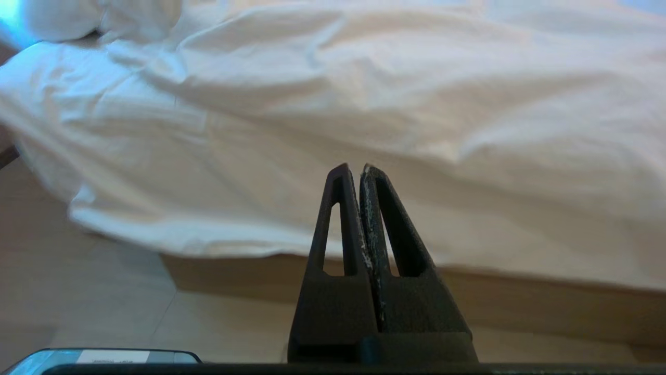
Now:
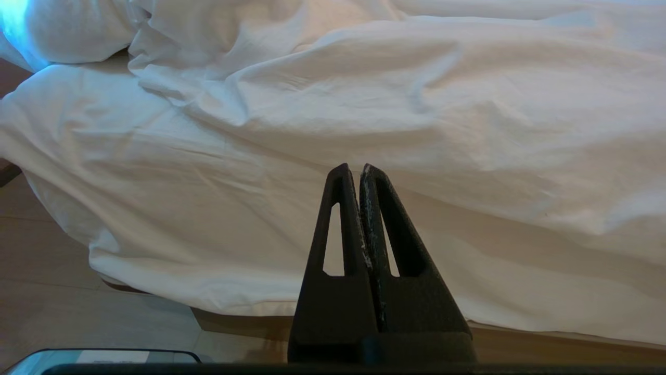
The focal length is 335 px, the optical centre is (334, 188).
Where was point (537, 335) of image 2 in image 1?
[447, 270]
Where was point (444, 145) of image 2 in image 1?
[332, 92]
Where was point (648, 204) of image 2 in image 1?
[488, 136]
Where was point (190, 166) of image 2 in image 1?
[148, 122]
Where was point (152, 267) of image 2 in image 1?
[123, 216]
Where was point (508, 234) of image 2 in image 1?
[403, 173]
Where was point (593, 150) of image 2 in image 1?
[444, 93]
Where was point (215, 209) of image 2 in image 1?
[171, 160]
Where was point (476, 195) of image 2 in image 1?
[362, 133]
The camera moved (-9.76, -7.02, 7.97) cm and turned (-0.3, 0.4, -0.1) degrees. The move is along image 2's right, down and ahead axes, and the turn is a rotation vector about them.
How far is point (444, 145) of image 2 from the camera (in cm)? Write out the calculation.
Match in image 1: (332, 92)
Lens distortion: small
With the camera's turn undone = (332, 92) rotated by (0.3, -0.4, 0.1) degrees = (330, 90)
Shift in x = 330 − 444 = -114 px
Pixels from centre = 330 − 334 = -4 px
Depth = (focal length × move right − pixels from centre × move ahead) / shift = (335 × (-9.76) − (-4) × 7.97) / (-114) = (-3269.6 − (-31.88)) / (-114) = -3237.72 / (-114) = 28.4 cm
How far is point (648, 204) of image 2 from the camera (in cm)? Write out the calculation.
Match in image 1: (488, 136)
Lens distortion: small
With the camera's turn undone = (488, 136) rotated by (0.3, -0.4, 0.1) degrees = (485, 135)
Shift in x = 485 − 648 = -163 px
Pixels from centre = 485 − 334 = 151 px
Depth = (focal length × move right − pixels from centre × move ahead) / shift = (335 × (-9.76) − 151 × 7.97) / (-163) = (-3269.6 − 1203.47) / (-163) = -4473.07 / (-163) = 27.4 cm
